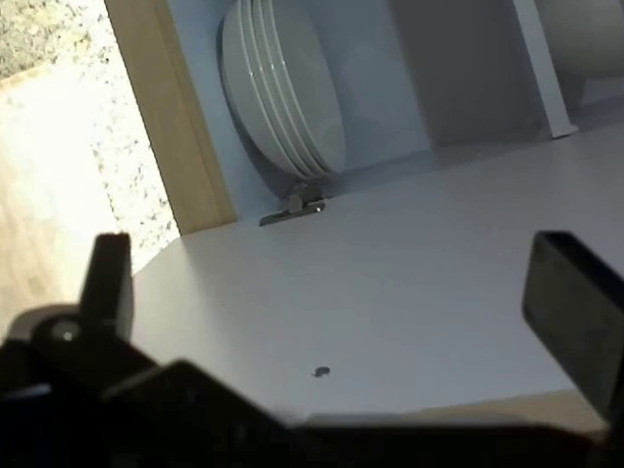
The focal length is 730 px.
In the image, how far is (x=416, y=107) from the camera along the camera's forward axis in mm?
924

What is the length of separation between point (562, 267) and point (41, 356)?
0.340ft

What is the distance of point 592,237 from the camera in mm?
405

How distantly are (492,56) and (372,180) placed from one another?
9.98 inches

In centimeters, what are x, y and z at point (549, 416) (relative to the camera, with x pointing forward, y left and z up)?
(27.6, -8.1, -6.3)

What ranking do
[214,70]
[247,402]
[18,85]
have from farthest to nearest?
1. [18,85]
2. [214,70]
3. [247,402]

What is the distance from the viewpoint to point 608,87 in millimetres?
869

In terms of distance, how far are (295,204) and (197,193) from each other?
102mm

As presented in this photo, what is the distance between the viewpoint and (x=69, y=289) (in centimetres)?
103.4

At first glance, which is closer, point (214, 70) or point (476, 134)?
point (214, 70)

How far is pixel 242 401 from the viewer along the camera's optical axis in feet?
0.306

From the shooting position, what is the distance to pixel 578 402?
10.77 inches

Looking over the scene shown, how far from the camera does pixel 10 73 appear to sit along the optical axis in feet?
3.335

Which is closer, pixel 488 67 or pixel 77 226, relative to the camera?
pixel 488 67

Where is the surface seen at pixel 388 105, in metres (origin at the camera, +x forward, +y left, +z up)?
(0.928, -0.093, 0.161)

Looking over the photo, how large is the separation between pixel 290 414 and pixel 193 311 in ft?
0.616

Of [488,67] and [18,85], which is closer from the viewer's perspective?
[488,67]

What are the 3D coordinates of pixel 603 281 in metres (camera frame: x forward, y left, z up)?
(0.145, -0.053, -0.009)

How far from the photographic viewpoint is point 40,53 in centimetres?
100.2

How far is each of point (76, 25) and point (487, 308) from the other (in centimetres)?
81.9

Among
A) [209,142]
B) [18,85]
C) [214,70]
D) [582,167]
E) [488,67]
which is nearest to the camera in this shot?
[582,167]

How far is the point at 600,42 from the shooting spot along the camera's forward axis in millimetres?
731

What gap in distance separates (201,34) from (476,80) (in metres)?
0.346
